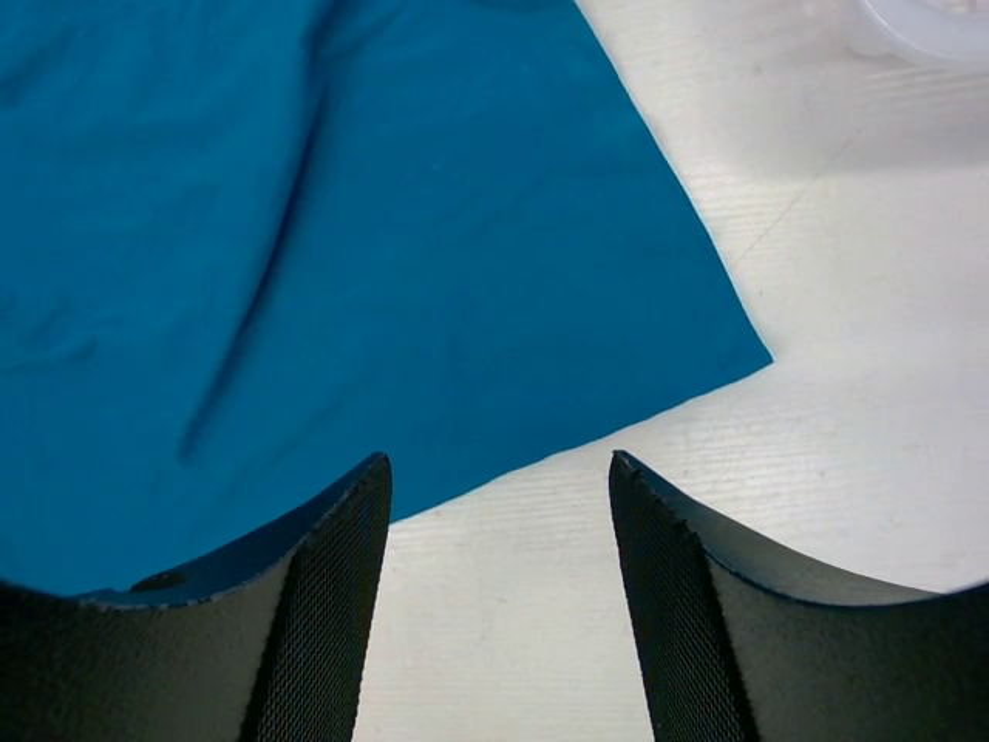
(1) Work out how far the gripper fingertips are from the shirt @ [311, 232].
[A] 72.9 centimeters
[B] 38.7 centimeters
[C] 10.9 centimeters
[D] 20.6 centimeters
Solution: D
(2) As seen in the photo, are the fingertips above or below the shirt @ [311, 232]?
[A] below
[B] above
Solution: A
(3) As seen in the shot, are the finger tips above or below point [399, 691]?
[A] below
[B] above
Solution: B
